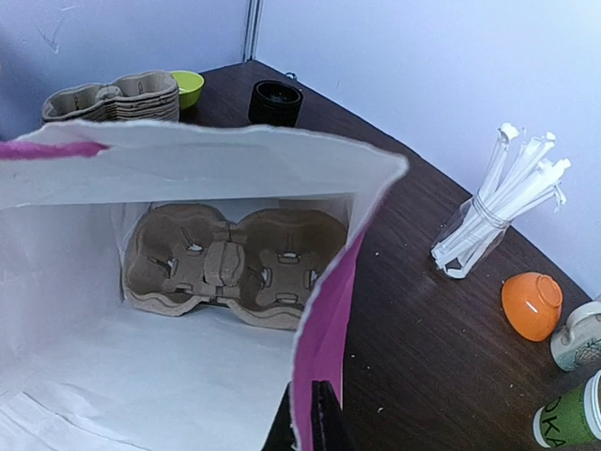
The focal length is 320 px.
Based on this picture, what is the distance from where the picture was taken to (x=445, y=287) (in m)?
0.410

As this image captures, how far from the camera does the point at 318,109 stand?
2.159 feet

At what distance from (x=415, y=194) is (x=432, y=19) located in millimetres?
334

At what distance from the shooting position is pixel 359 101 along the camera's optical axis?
26.40 inches

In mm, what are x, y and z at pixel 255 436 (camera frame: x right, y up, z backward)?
(-41, -178, -224)

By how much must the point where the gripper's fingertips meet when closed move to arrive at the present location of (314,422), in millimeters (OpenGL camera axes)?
(1, 5, 23)

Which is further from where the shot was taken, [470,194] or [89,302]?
[470,194]

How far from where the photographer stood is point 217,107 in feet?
1.933

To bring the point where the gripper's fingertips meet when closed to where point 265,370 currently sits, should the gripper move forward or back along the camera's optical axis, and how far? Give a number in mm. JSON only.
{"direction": "forward", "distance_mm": 177}

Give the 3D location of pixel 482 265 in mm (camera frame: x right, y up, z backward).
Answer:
(282, -68, -452)

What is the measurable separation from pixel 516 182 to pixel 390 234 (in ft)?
0.654

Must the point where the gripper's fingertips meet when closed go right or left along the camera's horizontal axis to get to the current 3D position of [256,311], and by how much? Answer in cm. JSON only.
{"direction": "left", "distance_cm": 4.3}

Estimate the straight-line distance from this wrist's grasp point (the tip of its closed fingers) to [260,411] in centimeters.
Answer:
18.8

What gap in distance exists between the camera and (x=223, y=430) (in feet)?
0.730

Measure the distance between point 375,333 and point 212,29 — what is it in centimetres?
77.7

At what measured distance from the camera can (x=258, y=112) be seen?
521mm

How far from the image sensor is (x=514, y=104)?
0.449 metres

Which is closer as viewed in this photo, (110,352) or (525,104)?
(110,352)

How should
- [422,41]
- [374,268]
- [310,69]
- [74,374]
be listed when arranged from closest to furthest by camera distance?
[74,374], [374,268], [422,41], [310,69]

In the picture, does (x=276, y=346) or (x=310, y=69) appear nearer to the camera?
(x=276, y=346)

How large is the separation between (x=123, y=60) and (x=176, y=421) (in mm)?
699

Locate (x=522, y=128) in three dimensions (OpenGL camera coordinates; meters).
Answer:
(0.385, 0.167, -0.457)

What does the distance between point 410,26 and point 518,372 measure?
0.611m

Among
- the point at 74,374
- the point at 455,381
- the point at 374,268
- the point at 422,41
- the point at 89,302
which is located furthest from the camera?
the point at 422,41

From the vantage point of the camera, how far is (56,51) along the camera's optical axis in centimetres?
43.2

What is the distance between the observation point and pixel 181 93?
51.2cm

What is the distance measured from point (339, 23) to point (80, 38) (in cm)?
55.1
